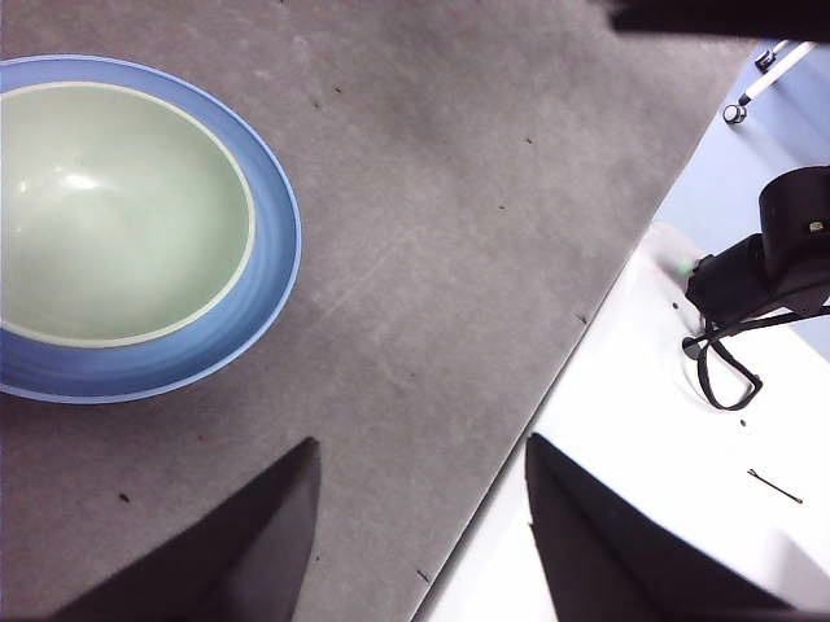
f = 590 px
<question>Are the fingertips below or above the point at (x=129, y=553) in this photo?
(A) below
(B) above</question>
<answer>B</answer>
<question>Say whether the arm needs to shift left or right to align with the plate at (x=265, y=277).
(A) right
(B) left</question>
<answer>B</answer>
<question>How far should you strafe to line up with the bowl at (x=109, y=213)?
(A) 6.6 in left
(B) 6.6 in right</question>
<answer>A</answer>
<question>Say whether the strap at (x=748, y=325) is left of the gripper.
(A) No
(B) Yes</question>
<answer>A</answer>
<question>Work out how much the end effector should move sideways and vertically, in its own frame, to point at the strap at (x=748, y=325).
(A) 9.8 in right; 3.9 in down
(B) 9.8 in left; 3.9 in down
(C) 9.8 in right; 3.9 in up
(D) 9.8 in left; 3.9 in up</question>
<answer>A</answer>
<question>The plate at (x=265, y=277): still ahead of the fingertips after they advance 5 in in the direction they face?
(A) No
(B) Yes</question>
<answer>B</answer>
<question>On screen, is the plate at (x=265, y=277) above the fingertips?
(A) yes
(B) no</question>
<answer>A</answer>
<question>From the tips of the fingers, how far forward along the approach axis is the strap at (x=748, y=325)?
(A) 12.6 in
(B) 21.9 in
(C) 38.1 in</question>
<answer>A</answer>
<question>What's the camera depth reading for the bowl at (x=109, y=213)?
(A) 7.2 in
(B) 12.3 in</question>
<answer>B</answer>
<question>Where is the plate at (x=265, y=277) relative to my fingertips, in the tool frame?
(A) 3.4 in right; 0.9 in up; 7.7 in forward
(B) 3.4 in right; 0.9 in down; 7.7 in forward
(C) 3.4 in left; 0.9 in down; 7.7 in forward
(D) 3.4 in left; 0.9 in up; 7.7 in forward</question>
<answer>C</answer>
